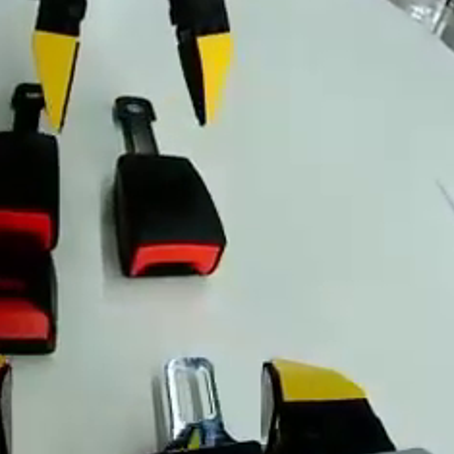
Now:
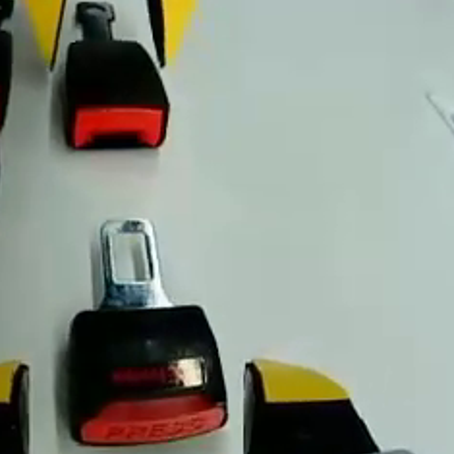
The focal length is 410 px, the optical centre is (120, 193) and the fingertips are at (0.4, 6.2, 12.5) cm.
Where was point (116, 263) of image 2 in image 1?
[178, 401]
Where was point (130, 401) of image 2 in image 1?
out of view
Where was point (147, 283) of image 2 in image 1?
[208, 420]
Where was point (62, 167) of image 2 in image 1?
[119, 296]
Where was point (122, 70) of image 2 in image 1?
[176, 193]
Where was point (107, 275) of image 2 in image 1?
[170, 413]
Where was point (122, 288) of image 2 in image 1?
[185, 427]
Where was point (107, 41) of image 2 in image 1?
[153, 152]
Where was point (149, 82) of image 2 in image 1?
[203, 206]
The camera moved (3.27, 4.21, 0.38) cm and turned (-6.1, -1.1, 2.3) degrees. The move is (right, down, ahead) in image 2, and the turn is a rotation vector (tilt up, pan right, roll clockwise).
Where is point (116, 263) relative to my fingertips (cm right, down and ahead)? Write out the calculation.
Same point in image 1: (178, 401)
Lens distortion: too large to triangulate
Depth by eye ≈ 16.0 cm
Right of the camera = (x - centre x) * depth / focal length = (116 - 120) * 16.0 / 410 = -0.2 cm
Down from the camera = (y - centre y) * depth / focal length = (263 - 193) * 16.0 / 410 = 2.7 cm
Offset = (right, down, depth) - fingertips = (-0.2, 2.7, 16.0) - (0.4, 6.2, 12.5) = (-0.6, -3.5, 3.5) cm
Between the fingers? no
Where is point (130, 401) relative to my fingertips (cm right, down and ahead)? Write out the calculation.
Same point in image 1: out of view, so can't triangulate
Depth by eye ≈ 11.0 cm
Right of the camera ≈ 0.3 cm
Down from the camera ≈ 6.2 cm
Offset = (right, down, depth) - fingertips = (0.3, 6.2, 11.0) - (0.4, 6.2, 12.5) = (-0.1, 0.0, -1.5) cm
Between the fingers? yes
